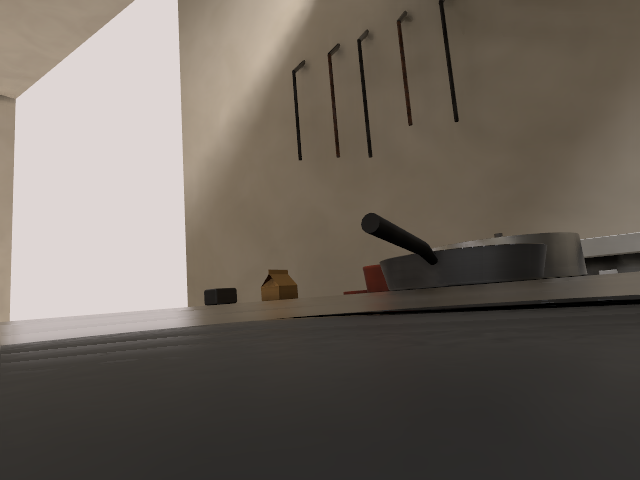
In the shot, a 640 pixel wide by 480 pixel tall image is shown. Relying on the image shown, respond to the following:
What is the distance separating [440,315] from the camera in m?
1.012

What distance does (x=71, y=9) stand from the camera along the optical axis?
346.6cm

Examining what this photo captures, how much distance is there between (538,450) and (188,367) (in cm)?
40.0

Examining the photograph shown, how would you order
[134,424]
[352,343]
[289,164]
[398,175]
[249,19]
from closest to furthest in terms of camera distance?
[134,424] → [352,343] → [398,175] → [289,164] → [249,19]

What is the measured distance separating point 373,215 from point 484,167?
120.2 cm

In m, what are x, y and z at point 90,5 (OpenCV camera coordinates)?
(-1.955, -1.997, 3.438)

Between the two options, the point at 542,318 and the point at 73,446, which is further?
the point at 542,318

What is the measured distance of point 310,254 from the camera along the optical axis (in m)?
1.877

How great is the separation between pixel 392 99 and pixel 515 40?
48.3cm

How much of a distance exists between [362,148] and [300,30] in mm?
745

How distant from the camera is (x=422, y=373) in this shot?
1.116 feet

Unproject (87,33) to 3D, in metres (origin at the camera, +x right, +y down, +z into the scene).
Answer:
(-2.176, -1.932, 3.777)

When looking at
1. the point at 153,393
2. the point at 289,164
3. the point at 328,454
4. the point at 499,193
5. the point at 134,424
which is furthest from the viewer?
the point at 289,164

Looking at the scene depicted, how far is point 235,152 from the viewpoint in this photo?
2211 mm

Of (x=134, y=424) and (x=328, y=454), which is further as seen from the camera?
(x=134, y=424)

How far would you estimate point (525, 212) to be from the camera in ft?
4.519

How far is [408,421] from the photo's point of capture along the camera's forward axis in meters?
0.219

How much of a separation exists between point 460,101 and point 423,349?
1309 mm

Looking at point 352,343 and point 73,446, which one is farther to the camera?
point 352,343

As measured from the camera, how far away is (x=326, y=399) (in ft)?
0.918

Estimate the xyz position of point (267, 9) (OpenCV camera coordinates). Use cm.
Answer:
(-27.9, -122.7, 214.9)

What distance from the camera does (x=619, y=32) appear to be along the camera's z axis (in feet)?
4.142

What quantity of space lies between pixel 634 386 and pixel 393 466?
0.188 meters
